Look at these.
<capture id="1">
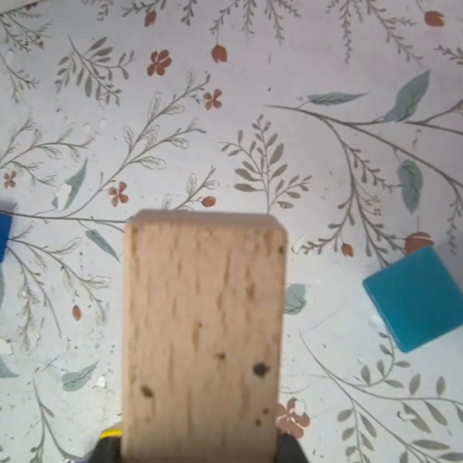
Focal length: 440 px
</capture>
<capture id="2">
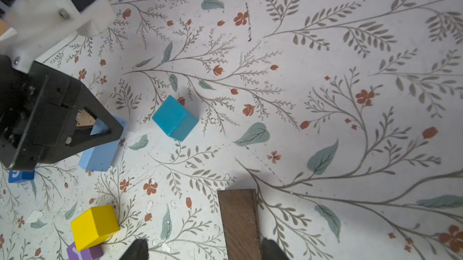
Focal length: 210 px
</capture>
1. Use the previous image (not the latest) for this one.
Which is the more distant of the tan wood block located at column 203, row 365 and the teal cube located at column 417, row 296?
the teal cube
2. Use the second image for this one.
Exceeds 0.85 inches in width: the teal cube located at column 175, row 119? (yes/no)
yes
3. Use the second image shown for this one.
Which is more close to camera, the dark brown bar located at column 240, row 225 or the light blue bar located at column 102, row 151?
the dark brown bar
